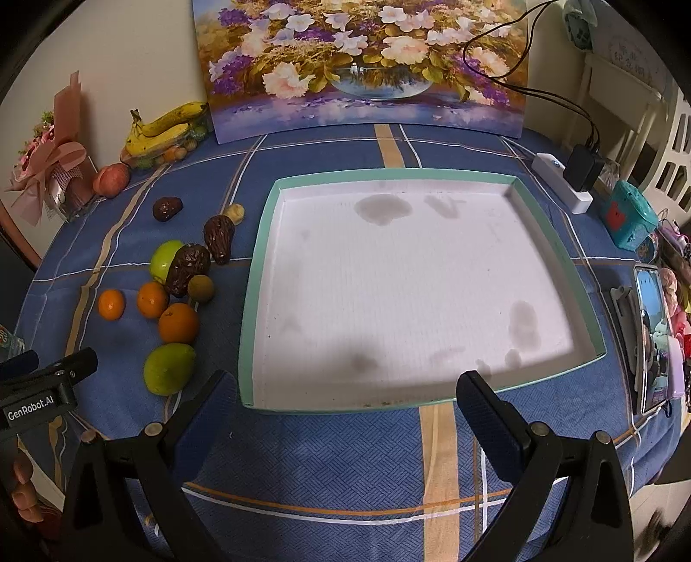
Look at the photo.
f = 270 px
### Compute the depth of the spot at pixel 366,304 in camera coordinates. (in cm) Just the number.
21.2

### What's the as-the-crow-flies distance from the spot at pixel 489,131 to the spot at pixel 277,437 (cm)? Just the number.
55.9

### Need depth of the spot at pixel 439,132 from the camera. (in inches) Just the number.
14.4

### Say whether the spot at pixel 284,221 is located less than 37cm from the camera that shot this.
Yes.

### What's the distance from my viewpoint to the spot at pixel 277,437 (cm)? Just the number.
16.4

